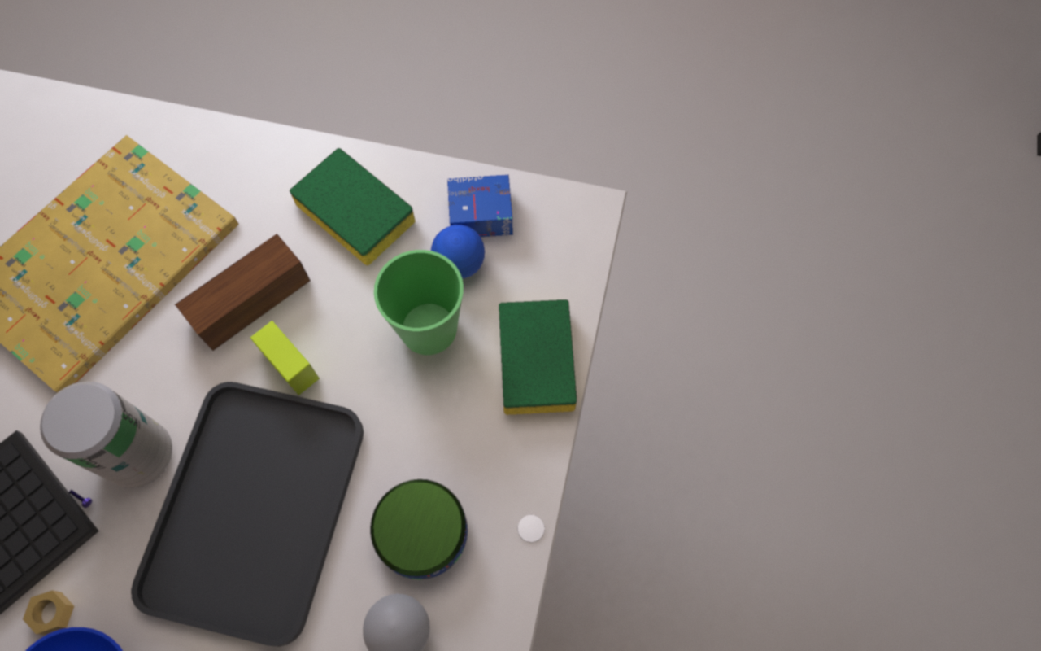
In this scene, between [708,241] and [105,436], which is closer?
[105,436]

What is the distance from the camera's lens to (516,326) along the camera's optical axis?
0.84 metres

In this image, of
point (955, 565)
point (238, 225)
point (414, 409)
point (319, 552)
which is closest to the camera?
point (319, 552)

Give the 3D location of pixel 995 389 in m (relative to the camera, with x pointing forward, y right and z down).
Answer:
(1.501, 0.821, 0.110)

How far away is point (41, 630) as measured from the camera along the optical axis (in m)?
0.75

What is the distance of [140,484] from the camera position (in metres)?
0.80

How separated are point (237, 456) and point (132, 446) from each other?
0.337 feet

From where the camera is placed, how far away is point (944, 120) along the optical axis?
1.71 m

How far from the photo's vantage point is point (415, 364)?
0.86 metres

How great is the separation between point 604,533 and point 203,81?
1187 millimetres

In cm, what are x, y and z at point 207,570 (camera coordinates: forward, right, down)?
(78.0, -28.1, 22.0)

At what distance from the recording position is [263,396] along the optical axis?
84.2 centimetres

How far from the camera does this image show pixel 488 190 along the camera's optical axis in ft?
2.93

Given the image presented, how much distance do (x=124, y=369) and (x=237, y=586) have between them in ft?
0.82

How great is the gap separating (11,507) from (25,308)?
200mm

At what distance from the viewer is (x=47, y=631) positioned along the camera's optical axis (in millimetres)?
754

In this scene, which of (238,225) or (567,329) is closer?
(567,329)
